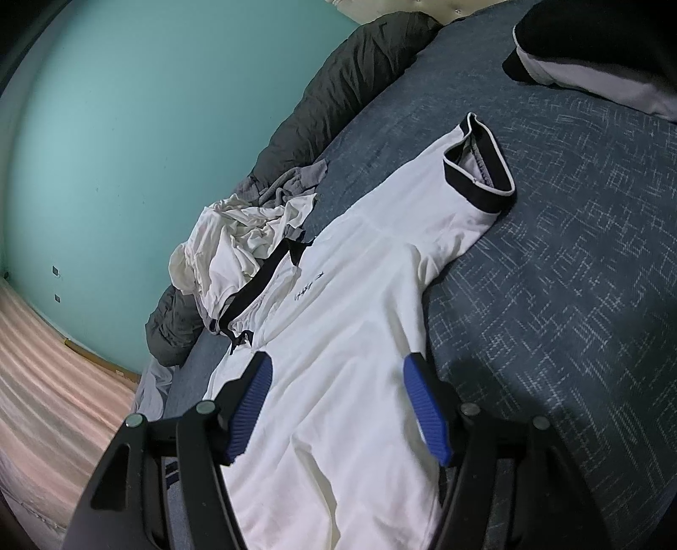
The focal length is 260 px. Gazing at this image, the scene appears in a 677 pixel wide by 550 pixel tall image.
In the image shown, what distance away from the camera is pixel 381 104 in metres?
0.527

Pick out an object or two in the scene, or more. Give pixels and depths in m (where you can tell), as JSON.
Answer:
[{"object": "blue bedspread", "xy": [571, 262]}, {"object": "teal wall", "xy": [127, 127]}, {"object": "dark grey quilt", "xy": [347, 85], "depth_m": 0.569}]

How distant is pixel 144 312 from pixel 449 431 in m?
1.648

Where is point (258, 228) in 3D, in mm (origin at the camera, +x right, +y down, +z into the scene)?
(-194, -149, 612)

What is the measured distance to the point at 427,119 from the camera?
0.308m

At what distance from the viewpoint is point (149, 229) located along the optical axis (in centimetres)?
99.5

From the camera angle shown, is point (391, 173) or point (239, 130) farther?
point (239, 130)

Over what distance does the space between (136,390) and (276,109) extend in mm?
1934

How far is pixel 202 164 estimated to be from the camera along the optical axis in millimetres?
913

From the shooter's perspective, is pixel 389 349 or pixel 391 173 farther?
pixel 391 173

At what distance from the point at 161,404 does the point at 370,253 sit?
133.0 centimetres

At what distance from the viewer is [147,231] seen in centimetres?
99.6

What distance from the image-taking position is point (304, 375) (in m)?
0.229

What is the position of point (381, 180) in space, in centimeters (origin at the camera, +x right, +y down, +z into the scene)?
(6.0, -14.6, 32.9)

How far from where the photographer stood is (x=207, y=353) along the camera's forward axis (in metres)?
0.686

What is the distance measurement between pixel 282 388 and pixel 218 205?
53.3 cm

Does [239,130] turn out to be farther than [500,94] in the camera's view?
Yes

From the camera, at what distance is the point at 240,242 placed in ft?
1.850
